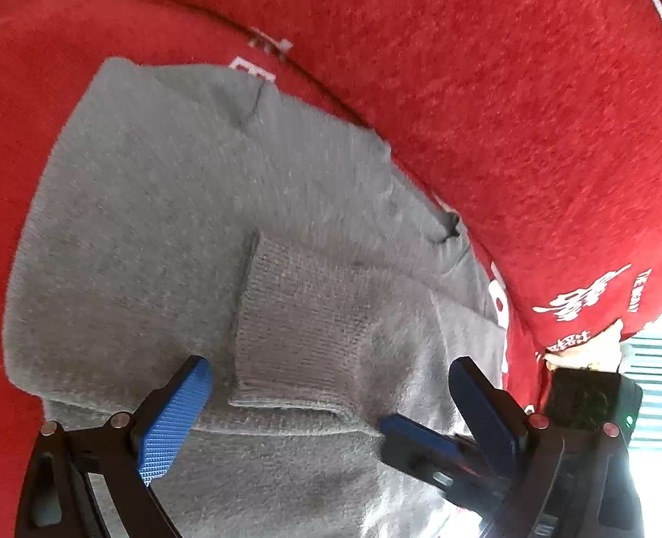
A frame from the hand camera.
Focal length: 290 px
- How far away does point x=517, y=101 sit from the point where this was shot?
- 0.136 m
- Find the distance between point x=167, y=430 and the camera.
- 0.070 m
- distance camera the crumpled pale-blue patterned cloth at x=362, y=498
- Not in frame
